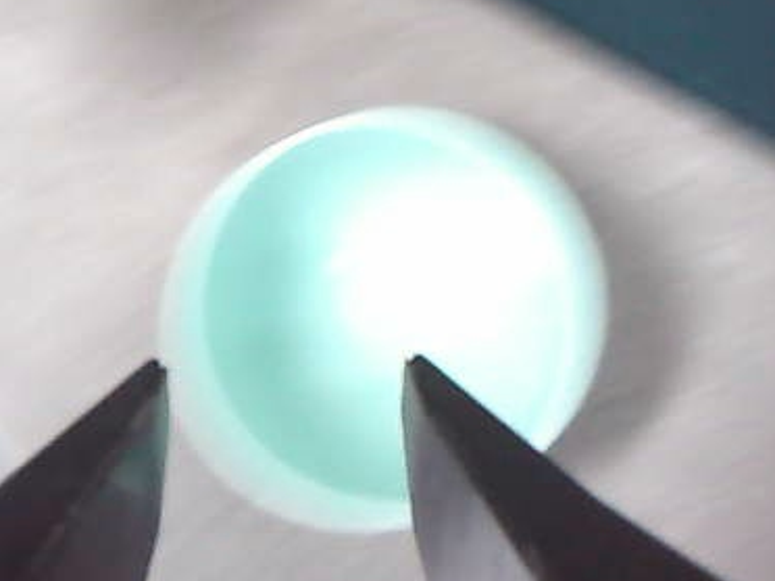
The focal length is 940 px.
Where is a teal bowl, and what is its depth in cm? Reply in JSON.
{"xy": [392, 234], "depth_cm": 33.1}
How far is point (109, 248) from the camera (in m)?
0.364
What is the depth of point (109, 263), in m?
0.362
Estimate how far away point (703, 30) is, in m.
0.320
